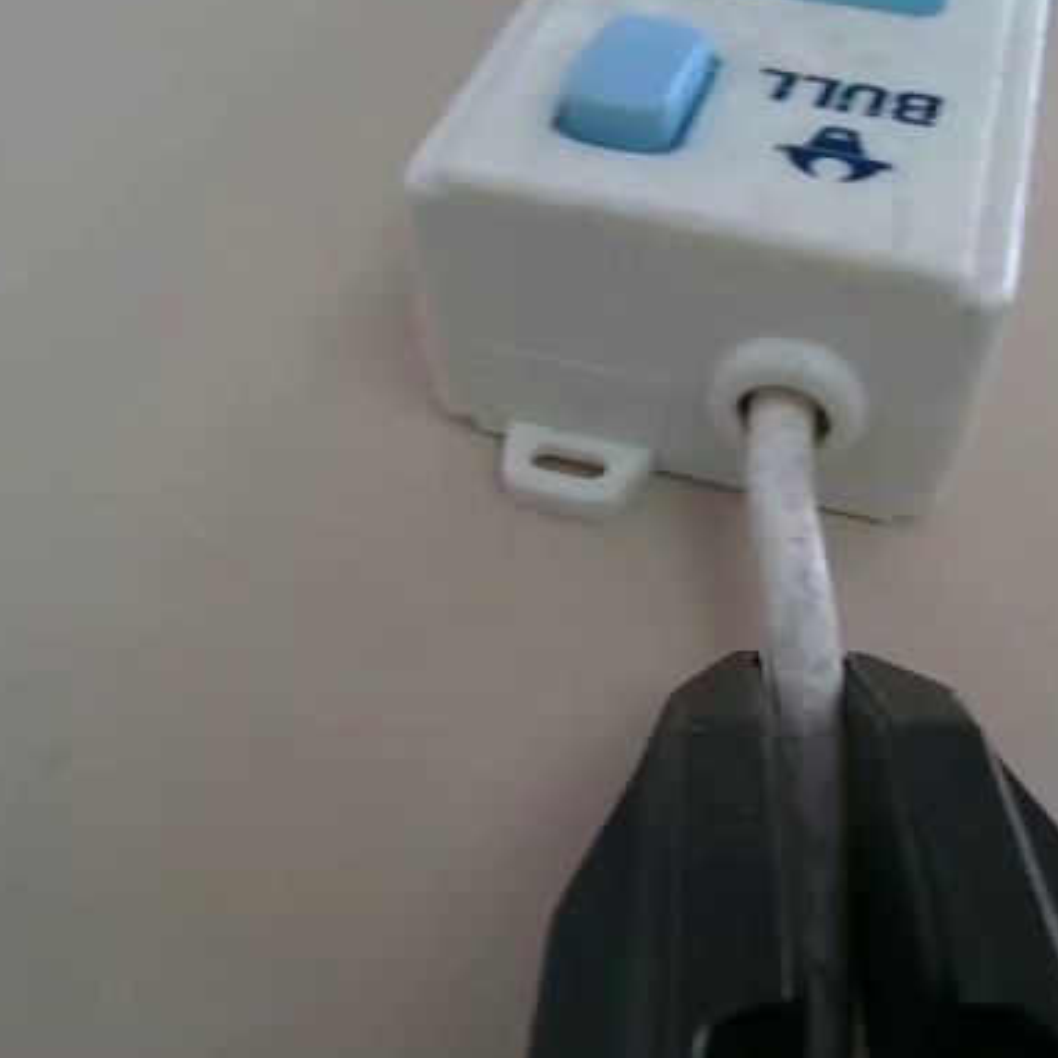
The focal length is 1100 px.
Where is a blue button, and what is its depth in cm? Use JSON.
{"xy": [635, 81], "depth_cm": 10.2}
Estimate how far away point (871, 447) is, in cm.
11.1
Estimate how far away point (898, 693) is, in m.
0.087
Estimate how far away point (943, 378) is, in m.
0.103
